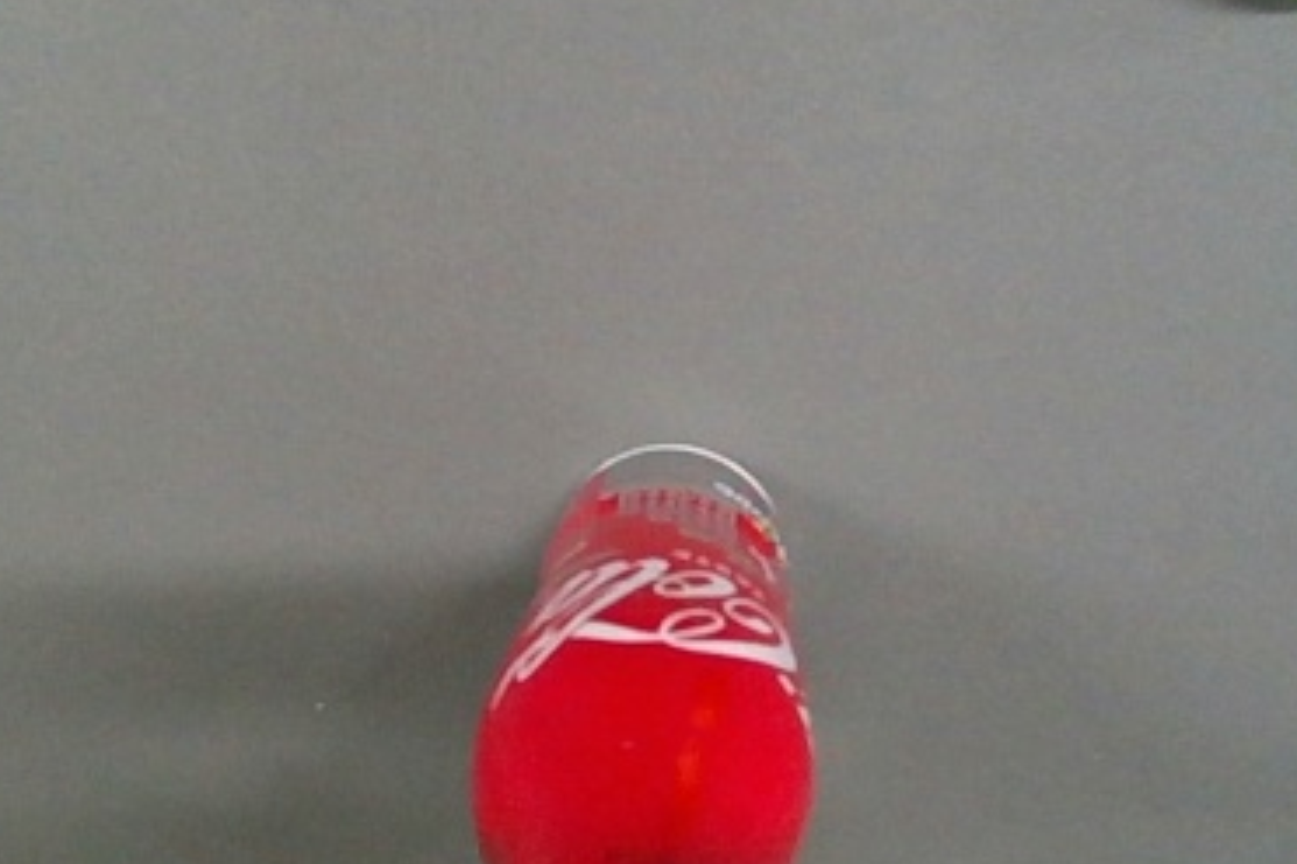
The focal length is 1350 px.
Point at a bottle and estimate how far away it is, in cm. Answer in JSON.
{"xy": [645, 736], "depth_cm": 17.7}
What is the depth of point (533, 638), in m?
0.205
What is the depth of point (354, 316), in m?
0.299
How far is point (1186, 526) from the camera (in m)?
0.304
